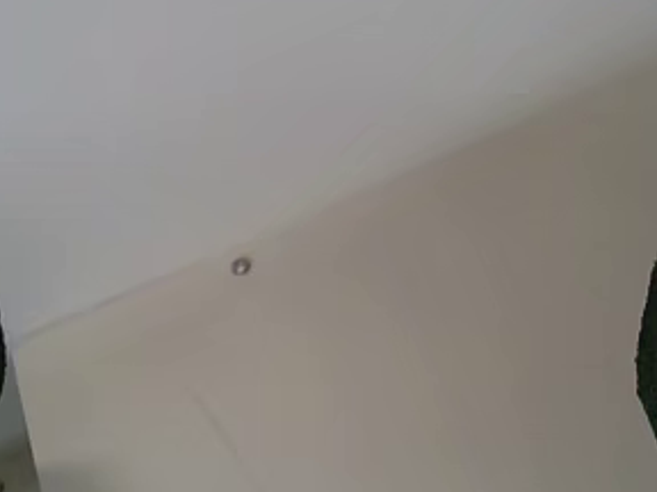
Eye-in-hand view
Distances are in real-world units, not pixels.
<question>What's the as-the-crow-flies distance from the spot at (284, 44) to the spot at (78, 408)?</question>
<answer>That's roughly 280mm.</answer>
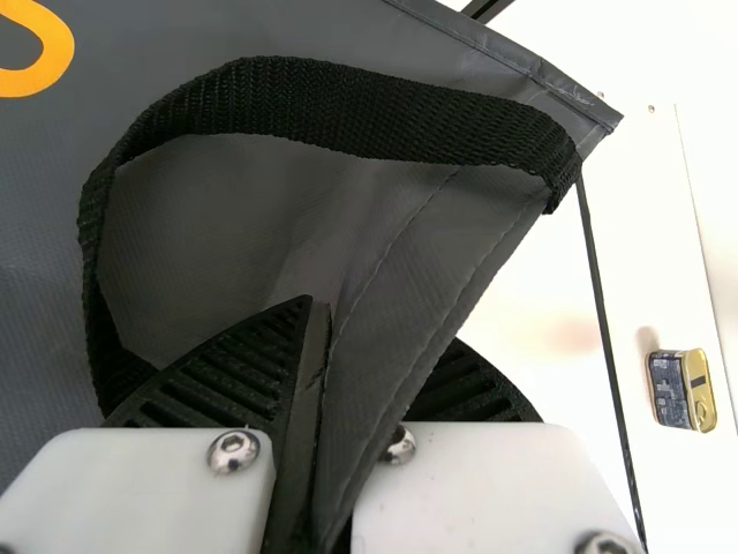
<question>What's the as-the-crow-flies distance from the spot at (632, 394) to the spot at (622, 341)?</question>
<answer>That's roughly 64mm.</answer>
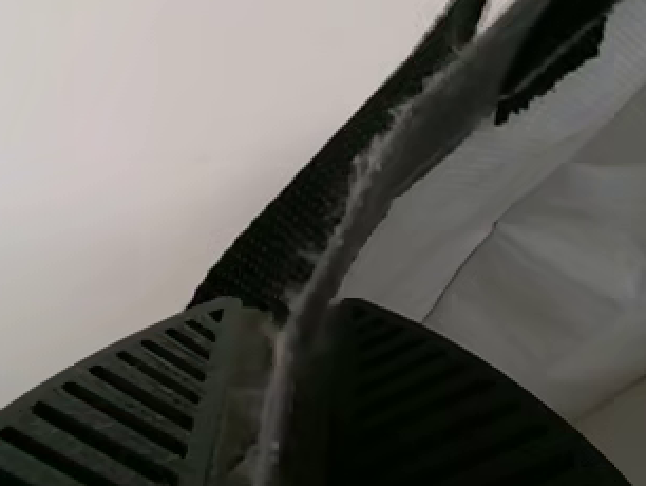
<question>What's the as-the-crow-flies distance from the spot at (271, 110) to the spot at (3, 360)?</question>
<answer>That's roughly 272mm.</answer>
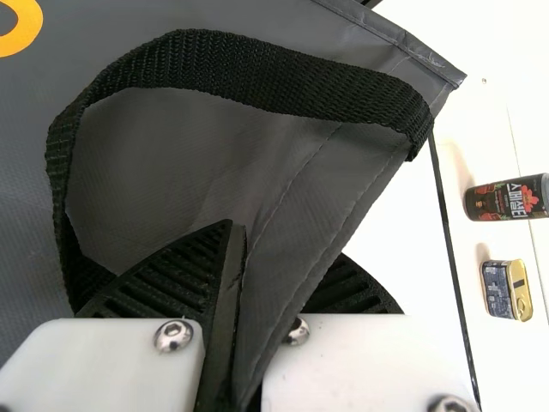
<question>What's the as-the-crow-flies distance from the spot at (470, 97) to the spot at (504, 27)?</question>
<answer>That's roughly 143mm.</answer>
